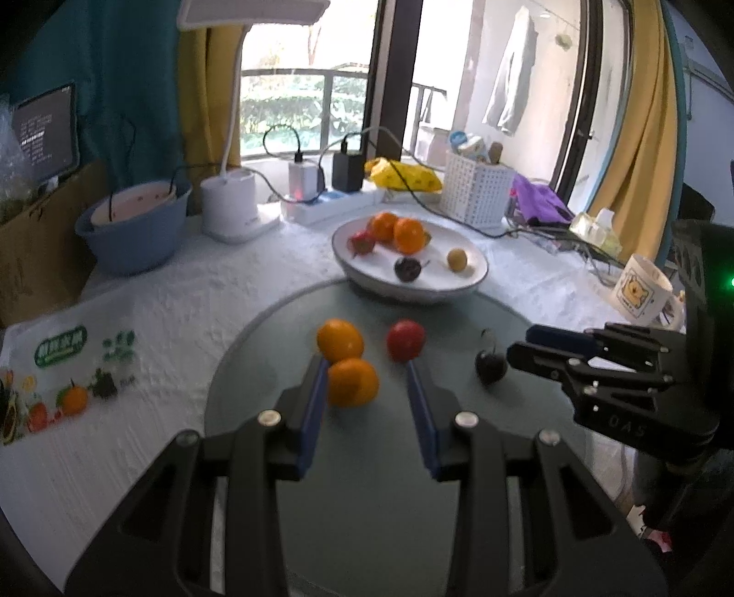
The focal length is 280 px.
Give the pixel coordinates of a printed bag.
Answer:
(60, 368)

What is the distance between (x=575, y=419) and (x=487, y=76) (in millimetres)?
2438

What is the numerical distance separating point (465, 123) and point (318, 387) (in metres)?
2.446

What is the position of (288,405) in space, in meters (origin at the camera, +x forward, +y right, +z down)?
(0.087, -0.025, 0.036)

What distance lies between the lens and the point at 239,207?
1.161 feet

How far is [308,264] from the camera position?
1.036 feet

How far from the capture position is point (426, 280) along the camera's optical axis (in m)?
0.298

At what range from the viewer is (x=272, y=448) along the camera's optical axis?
69mm

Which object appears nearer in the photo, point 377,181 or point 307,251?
point 307,251

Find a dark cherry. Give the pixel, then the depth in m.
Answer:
[491,366], 0.196 m

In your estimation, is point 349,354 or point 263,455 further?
point 349,354

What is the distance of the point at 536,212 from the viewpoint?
0.467m

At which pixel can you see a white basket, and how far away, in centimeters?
(477,195), 40.3 centimeters

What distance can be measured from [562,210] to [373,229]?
0.496 m

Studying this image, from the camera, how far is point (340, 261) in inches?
10.57

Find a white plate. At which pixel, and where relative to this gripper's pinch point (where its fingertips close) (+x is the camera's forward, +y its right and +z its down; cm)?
(367, 276), offset (11.7, 0.3, -5.3)

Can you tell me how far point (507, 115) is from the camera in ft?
3.564

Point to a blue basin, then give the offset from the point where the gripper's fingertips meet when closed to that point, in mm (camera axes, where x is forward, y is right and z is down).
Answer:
[133,221], offset (72, -229, -110)

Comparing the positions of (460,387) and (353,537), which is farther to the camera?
(460,387)

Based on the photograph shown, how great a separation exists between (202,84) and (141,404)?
14.67 inches

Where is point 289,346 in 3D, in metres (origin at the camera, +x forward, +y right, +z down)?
(0.218, -0.060, 0.039)

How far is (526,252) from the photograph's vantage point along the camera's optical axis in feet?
1.316

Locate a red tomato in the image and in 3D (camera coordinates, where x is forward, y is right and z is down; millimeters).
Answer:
[405,340], at (206, 30, 32)
